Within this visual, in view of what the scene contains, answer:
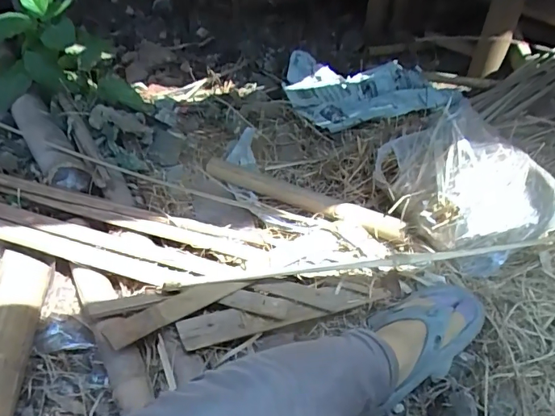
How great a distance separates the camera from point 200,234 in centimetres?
79.3

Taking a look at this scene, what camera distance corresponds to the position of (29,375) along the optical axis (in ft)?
2.06

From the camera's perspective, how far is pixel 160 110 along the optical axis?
119.7 cm

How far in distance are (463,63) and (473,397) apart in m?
1.19

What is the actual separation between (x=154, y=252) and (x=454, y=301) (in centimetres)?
49.9

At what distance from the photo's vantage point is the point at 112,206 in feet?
2.62

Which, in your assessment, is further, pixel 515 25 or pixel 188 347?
pixel 515 25

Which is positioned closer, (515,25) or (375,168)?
(375,168)

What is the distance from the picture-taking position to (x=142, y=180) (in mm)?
890

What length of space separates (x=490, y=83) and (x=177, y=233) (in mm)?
1099

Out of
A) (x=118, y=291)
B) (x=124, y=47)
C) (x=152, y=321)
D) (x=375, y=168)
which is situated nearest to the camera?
(x=152, y=321)

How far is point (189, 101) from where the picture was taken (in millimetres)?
1262

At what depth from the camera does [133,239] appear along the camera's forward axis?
0.78m

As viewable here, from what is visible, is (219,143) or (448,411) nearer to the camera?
(448,411)

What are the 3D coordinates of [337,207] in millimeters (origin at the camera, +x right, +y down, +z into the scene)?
(120, -1, 901)

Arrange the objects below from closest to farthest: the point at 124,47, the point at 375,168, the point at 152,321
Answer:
the point at 152,321 → the point at 375,168 → the point at 124,47

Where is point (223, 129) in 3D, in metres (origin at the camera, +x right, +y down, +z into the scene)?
(-0.141, -0.203, 1.161)

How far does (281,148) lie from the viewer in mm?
1148

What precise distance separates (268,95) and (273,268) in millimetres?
700

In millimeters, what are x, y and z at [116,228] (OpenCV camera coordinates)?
(-281, 36, 785)

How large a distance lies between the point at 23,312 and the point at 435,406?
1.975 ft

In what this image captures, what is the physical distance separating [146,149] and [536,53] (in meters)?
1.24

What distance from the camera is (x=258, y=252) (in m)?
0.79
